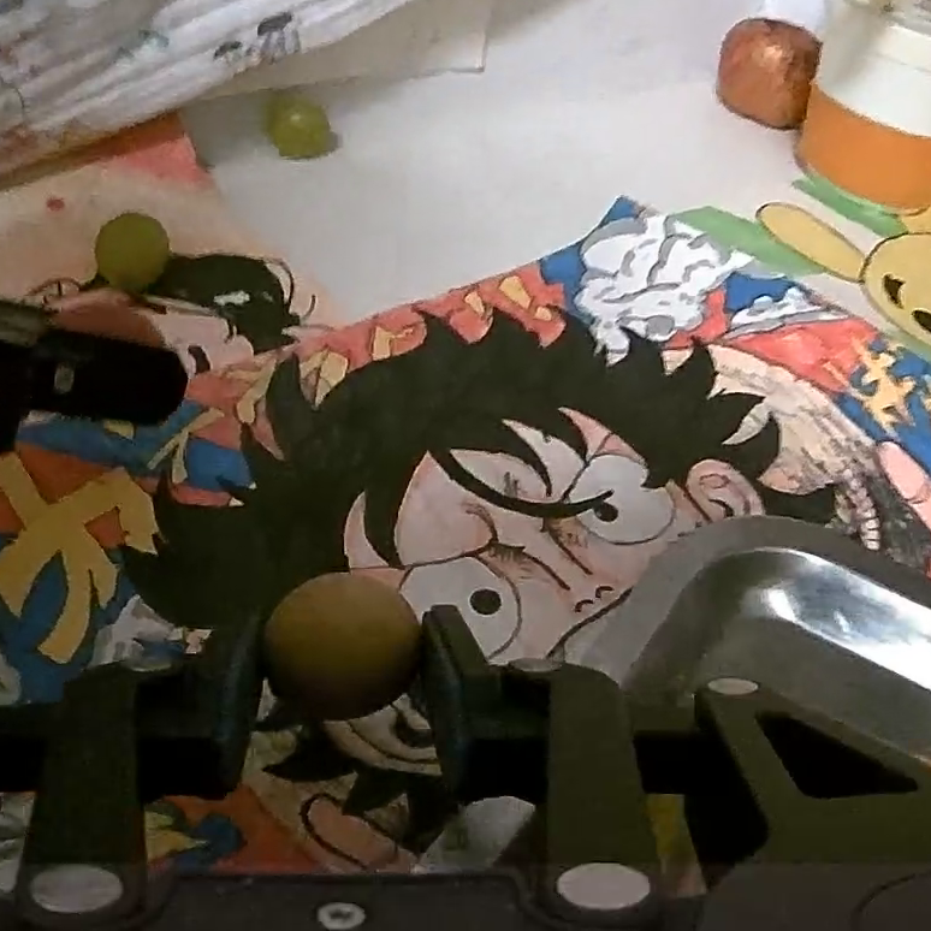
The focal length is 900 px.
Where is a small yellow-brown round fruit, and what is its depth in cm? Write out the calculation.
Position in the image: (341, 639)
Edges: (341, 574), (341, 719)
Size in pixels = 719 − 574 = 145 px
Real size ≈ 2.2 cm
Depth = focal length × real size ÷ size in pixels = 900 × 2.2 ÷ 145 = 13.7 cm
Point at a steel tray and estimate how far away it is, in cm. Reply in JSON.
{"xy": [775, 602], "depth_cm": 19.1}
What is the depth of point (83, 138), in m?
0.314
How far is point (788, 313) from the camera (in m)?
0.264
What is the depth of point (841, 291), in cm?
30.8
